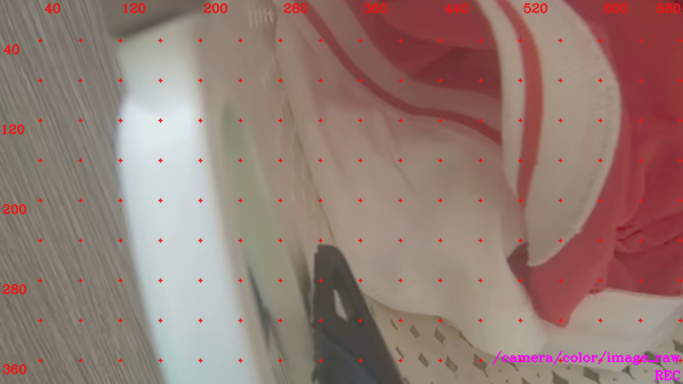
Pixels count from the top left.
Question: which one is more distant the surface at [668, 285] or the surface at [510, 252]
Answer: The surface at [668, 285].

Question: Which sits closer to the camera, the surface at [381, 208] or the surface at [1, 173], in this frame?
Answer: The surface at [381, 208].

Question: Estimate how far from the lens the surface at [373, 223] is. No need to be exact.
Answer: Approx. 15 cm.

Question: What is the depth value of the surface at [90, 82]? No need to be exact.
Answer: Approx. 20 cm.

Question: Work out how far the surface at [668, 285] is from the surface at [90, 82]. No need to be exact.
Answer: Approx. 24 cm.

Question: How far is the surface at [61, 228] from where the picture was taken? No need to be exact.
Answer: Approx. 22 cm.

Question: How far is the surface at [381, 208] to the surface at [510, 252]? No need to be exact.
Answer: Approx. 4 cm.

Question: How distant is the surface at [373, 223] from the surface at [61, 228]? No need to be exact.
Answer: Approx. 16 cm.

